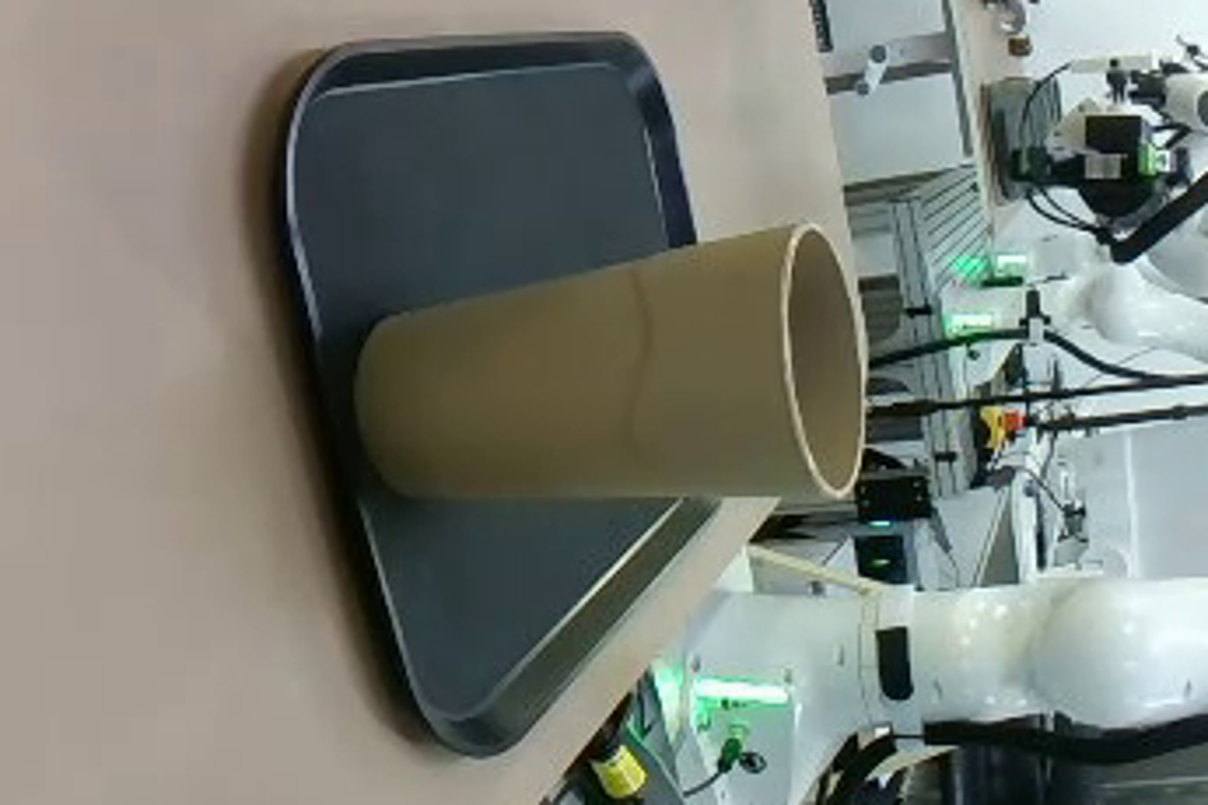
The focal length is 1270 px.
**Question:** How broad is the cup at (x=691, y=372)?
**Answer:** 71mm

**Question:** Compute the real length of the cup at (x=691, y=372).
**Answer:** 171mm

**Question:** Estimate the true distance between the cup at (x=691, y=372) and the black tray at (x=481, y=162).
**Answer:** 190mm

